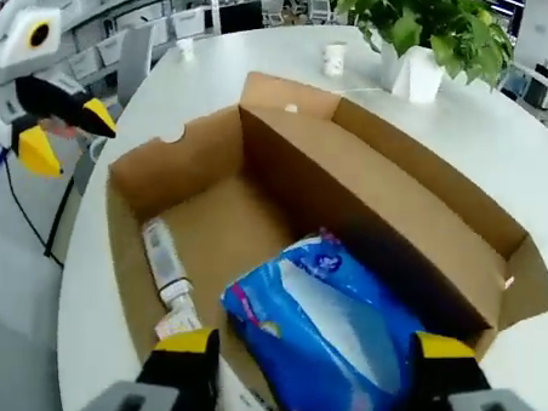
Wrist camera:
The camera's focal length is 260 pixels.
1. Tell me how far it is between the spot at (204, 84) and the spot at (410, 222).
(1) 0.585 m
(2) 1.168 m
1
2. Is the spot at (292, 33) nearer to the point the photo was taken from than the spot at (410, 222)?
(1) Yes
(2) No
2
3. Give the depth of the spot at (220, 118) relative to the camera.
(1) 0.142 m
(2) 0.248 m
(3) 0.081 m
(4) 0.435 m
2
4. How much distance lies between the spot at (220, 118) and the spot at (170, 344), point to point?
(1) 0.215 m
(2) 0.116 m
1
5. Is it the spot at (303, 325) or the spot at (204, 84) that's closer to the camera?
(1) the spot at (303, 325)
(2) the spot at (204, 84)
1
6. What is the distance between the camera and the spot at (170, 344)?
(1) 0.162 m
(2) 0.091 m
2
